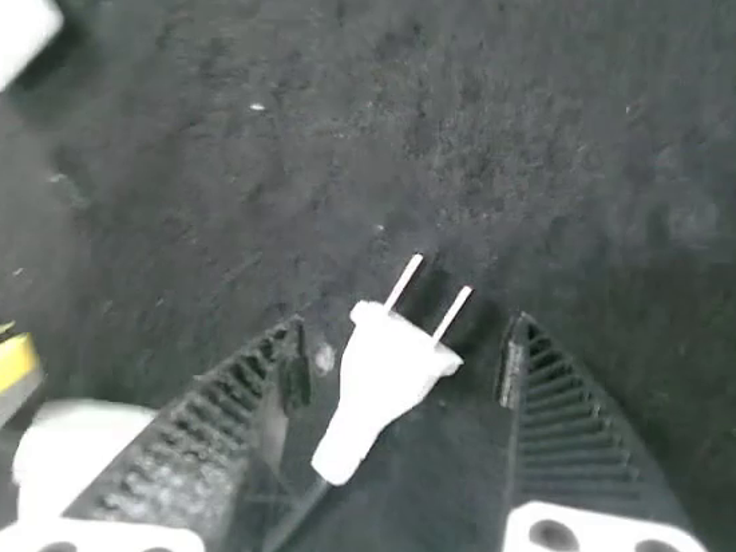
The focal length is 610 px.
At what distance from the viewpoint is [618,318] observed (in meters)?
0.127

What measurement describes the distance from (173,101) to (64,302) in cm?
6.2

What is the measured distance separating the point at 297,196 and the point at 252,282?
0.024 metres

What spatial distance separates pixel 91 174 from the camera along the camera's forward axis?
164mm

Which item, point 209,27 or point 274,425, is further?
point 209,27

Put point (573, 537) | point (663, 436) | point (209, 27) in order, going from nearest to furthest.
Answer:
point (573, 537) → point (663, 436) → point (209, 27)

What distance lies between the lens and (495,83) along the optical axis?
0.136 metres

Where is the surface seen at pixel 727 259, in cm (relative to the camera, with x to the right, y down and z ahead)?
(7.1, -0.3, 12.2)

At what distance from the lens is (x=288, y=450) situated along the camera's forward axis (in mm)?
148

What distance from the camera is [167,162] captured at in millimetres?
158

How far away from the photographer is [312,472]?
14.6 cm

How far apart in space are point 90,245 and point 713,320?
0.494 ft

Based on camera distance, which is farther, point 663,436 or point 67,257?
point 67,257

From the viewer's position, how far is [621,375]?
127 mm

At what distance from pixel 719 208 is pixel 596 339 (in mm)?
36

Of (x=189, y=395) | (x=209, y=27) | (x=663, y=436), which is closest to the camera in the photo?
(x=189, y=395)

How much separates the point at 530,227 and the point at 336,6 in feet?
0.234

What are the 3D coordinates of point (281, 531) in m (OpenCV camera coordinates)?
(-0.021, 0.061, 0.148)

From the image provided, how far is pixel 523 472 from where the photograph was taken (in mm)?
90

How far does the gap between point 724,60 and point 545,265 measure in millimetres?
54

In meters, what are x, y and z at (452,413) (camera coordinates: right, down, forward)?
(0.019, 0.031, 0.137)

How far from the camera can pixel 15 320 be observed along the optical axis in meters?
0.170

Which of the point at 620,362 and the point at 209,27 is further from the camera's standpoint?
the point at 209,27
